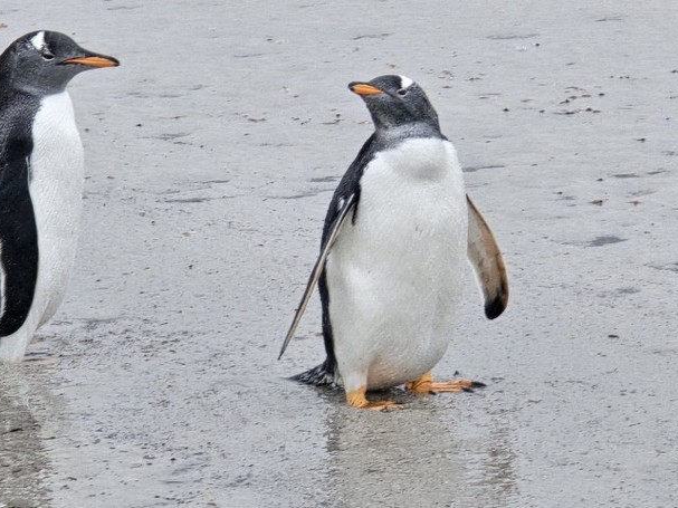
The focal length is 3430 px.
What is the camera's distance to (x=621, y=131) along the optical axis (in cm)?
1410

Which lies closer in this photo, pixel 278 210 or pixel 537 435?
pixel 537 435

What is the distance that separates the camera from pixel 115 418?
27.4ft

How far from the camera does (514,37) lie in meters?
17.7

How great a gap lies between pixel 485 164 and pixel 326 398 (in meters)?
4.77

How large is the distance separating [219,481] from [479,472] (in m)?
0.57

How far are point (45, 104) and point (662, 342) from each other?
5.94ft

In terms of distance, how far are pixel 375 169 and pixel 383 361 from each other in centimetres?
54

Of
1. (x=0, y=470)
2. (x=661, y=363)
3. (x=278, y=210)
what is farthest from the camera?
(x=278, y=210)

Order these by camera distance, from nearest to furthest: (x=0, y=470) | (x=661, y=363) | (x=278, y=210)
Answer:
(x=0, y=470), (x=661, y=363), (x=278, y=210)

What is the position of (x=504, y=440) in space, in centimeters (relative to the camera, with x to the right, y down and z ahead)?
(38, 43, 790)

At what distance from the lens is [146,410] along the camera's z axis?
8.43 meters

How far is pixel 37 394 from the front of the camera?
28.7 feet

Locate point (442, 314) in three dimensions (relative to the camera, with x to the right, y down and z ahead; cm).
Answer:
(26, 15, 864)

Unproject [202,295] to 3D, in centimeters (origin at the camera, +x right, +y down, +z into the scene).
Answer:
(-42, 13, 1053)

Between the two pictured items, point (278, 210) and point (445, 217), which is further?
point (278, 210)

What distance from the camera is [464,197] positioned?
28.1 feet

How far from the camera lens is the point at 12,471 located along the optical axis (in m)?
7.55

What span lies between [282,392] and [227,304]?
1619 mm

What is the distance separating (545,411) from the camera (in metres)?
8.29

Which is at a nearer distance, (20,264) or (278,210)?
(20,264)

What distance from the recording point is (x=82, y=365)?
925 centimetres

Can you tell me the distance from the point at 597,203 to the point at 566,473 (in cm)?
479
